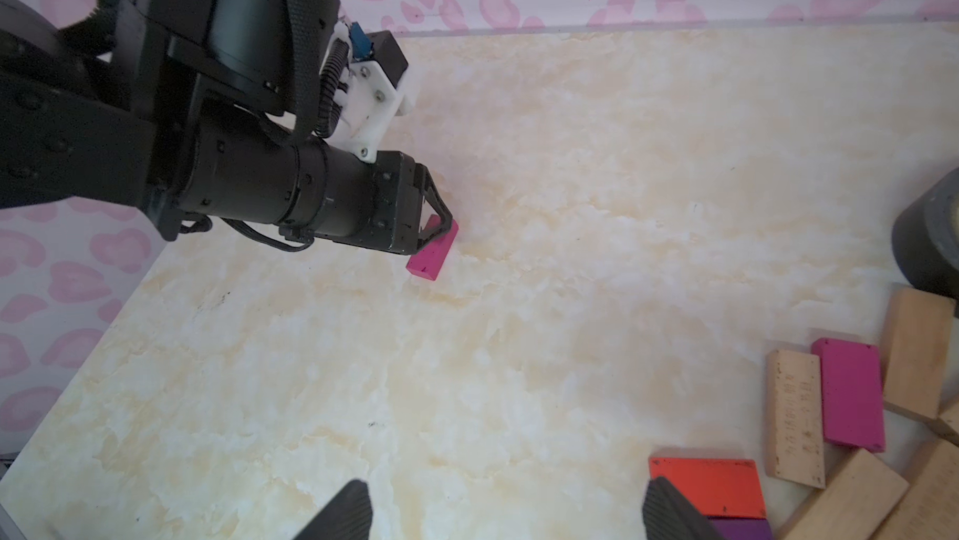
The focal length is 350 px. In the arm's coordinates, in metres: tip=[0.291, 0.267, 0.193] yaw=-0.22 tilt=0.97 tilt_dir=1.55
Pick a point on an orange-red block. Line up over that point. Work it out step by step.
Orange-red block: pixel (719, 484)
Going straight down, the gripper lands at: (571, 498)
Offset right in the image ≈ 0.092 m
Offset up in the image ≈ 0.008 m
Image right, in the arm's axes = (cos(yaw), sin(yaw)) = (cos(-0.22), sin(-0.22)) = (0.976, -0.218)
Image up, in the arm's axes = (-sin(yaw), cos(yaw)) = (0.218, 0.976)
Move = offset right × image right + offset up × image up = 0.092 × (0.976, -0.218) + 0.008 × (0.218, 0.976) = (0.092, -0.012) m
Target = tip + move = (0.291, 0.267) + (0.092, -0.012) = (0.383, 0.255) m
Length of the move = √(0.092² + (-0.012)²) = 0.093 m
Lined up before the move (within 0.02 m)? 0.093 ≥ 0.02, so no
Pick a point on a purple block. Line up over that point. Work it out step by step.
Purple block: pixel (747, 532)
Going straight down, the gripper lands at: (571, 498)
Offset right in the image ≈ 0.102 m
Offset up in the image ≈ -0.015 m
Image right, in the arm's axes = (cos(yaw), sin(yaw)) = (cos(-0.22), sin(-0.22)) = (0.976, -0.218)
Image up, in the arm's axes = (-sin(yaw), cos(yaw)) = (0.218, 0.976)
Move = offset right × image right + offset up × image up = 0.102 × (0.976, -0.218) + (-0.015) × (0.218, 0.976) = (0.096, -0.037) m
Target = tip + move = (0.291, 0.267) + (0.096, -0.037) = (0.387, 0.230) m
Length of the move = √(0.096² + (-0.037)²) = 0.103 m
Lined up before the move (within 0.02 m)? 0.103 ≥ 0.02, so no
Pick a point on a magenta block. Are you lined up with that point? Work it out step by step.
Magenta block: pixel (848, 361)
Going straight down, the gripper lands at: (571, 498)
Offset right in the image ≈ 0.183 m
Offset up in the image ≈ 0.075 m
Image right, in the arm's axes = (cos(yaw), sin(yaw)) = (cos(-0.22), sin(-0.22)) = (0.976, -0.218)
Image up, in the arm's axes = (-sin(yaw), cos(yaw)) = (0.218, 0.976)
Move = offset right × image right + offset up × image up = 0.183 × (0.976, -0.218) + 0.075 × (0.218, 0.976) = (0.195, 0.033) m
Target = tip + move = (0.291, 0.267) + (0.195, 0.033) = (0.486, 0.300) m
Length of the move = √(0.195² + 0.033²) = 0.198 m
Lined up (within 0.02 m)? 0.198 ≥ 0.02, so no
